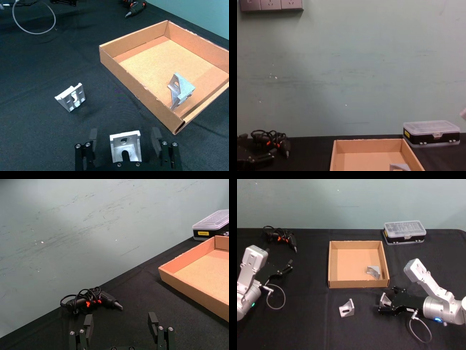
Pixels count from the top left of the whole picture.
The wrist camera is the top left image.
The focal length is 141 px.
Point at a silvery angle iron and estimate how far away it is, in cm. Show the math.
Position in the image: (124, 148)
Opposite edges: (110, 147), (140, 145)
Apparent size = sqrt((140 - 110)^2 + (147 - 145)^2) = 30 px
True size ≈ 3.6 cm
Distance from the camera = focal length * true size / apparent size = 141 * 3.6 / 30 = 16.9 cm
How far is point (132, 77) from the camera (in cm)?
22.2
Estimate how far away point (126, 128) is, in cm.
20.7
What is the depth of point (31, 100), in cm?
23.7
